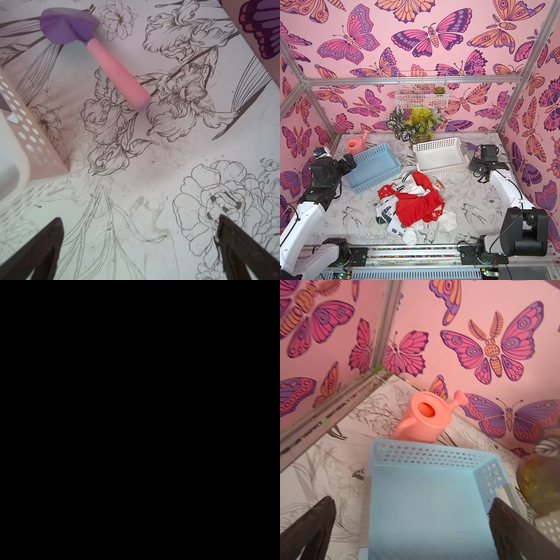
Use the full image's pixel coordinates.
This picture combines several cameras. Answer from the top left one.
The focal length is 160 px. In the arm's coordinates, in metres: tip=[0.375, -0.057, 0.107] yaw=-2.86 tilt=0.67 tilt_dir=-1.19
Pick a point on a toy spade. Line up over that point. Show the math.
Toy spade: pixel (101, 55)
Spot straight below the gripper: (146, 199)
Error right in the picture ≈ -0.053 m
Error up in the picture ≈ 0.157 m
Picture right, in the arm's axes = (cos(yaw), sin(yaw)) = (cos(-2.86), sin(-2.86)) = (-0.961, -0.278)
Picture up, in the arm's axes = (-sin(yaw), cos(yaw)) = (0.278, -0.961)
Move = error right × picture right + error up × picture up = -0.053 × (-0.961, -0.278) + 0.157 × (0.278, -0.961) = (0.095, -0.136) m
Goal = tip + move = (0.375, -0.057) + (0.095, -0.136) = (0.470, -0.193) m
Distance to move = √(0.095² + (-0.136)²) = 0.166 m
Lined up to begin with (within 0.02 m)? 0.166 ≥ 0.02, so no
